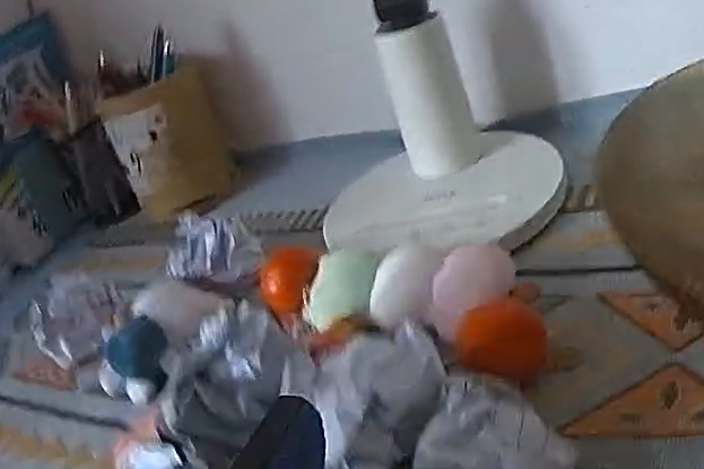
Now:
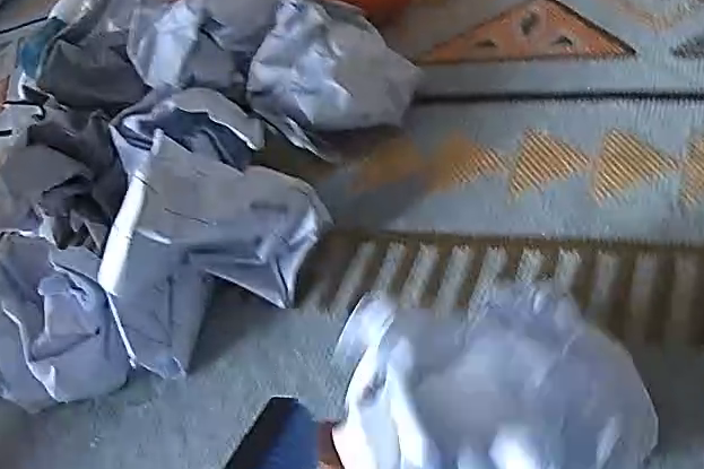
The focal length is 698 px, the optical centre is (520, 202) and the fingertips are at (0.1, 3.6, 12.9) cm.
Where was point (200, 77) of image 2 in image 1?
[362, 453]
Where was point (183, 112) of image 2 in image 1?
out of view
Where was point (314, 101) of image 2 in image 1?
out of view
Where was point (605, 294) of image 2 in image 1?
out of view
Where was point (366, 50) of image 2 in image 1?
[530, 433]
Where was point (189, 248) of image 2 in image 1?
out of view
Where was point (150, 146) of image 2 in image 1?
out of view
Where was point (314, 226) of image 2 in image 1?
out of view
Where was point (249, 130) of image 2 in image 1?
out of view
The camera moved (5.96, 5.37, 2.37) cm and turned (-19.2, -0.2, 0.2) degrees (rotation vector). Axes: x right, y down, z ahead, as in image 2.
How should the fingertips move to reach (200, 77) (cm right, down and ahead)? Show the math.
Match in image 1: (362, 453)
Lens distortion: too large to triangulate
Depth ~ 22.7 cm
Right of the camera ~ -11.4 cm
Down from the camera ~ -4.5 cm
Offset = (right, down, depth) - fingertips = (-11.4, -4.5, 22.7) - (0.1, 3.6, 12.9) = (-11.5, -8.1, 9.8) cm
If I closed now, would that point be between the fingertips? no
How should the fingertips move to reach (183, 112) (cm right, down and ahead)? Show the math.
Match in image 1: out of view, so can't triangulate
Depth ~ 21.2 cm
Right of the camera ~ -11.3 cm
Down from the camera ~ -3.0 cm
Offset = (right, down, depth) - fingertips = (-11.3, -3.0, 21.2) - (0.1, 3.6, 12.9) = (-11.4, -6.6, 8.3) cm
If I closed now, would that point be between the fingertips? no
